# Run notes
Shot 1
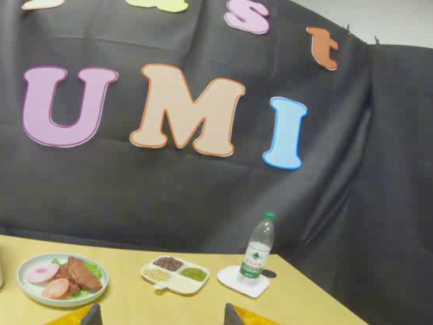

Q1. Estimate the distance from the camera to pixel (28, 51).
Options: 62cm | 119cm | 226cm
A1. 62cm

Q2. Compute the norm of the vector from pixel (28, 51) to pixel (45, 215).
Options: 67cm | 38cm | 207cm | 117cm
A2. 67cm

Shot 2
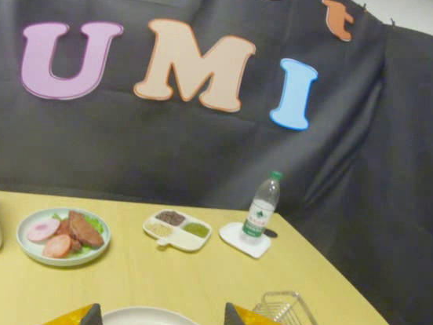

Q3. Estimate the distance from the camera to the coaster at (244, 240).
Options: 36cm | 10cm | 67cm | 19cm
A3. 67cm

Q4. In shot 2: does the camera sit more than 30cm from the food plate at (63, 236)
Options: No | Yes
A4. Yes

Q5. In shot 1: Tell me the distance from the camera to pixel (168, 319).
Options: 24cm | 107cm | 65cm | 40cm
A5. 40cm

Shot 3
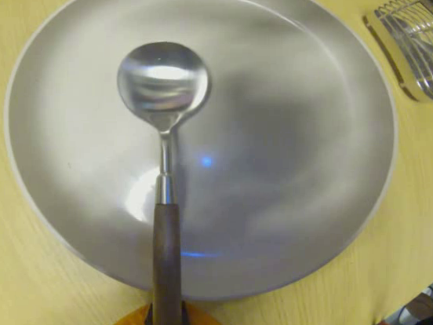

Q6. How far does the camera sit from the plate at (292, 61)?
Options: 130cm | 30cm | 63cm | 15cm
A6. 15cm

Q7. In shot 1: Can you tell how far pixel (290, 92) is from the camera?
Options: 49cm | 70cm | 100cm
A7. 100cm

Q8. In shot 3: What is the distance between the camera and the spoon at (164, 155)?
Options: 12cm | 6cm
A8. 12cm

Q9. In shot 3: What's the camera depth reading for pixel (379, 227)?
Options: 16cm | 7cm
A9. 16cm

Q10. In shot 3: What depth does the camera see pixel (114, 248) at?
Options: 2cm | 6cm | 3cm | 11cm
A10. 11cm

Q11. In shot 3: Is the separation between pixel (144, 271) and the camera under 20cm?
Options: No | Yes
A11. Yes

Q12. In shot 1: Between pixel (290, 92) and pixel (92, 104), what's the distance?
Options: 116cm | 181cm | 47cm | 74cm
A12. 74cm

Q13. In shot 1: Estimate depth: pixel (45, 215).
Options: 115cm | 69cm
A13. 69cm

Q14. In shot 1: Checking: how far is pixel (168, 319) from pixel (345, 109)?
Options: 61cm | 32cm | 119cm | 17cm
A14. 119cm

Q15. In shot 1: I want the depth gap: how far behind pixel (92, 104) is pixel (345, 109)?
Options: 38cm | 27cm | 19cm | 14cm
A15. 38cm

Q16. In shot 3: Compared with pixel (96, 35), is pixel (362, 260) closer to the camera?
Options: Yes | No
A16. No

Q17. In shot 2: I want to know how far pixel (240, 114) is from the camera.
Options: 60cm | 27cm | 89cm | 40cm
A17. 89cm

